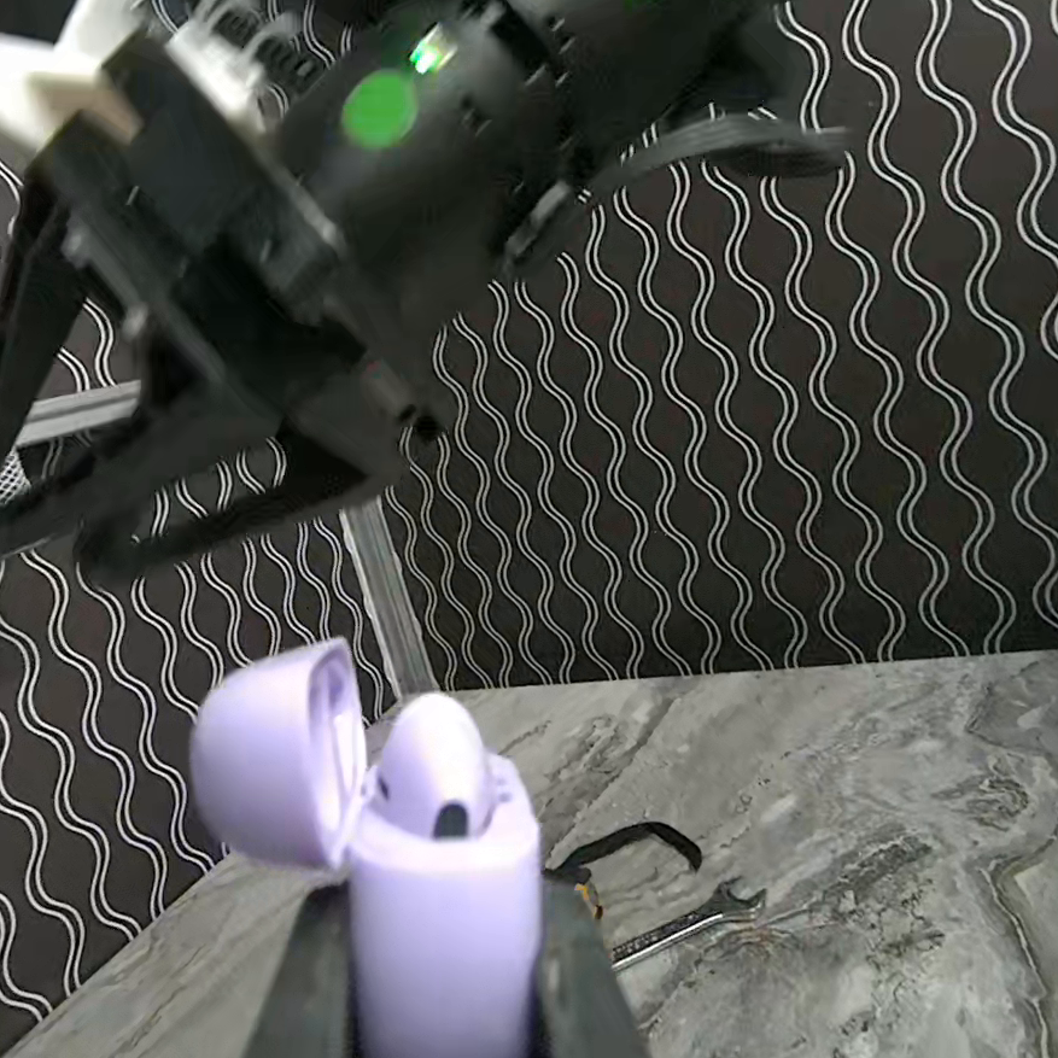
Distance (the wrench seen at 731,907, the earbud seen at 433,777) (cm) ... 46
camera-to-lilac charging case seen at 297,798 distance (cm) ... 8
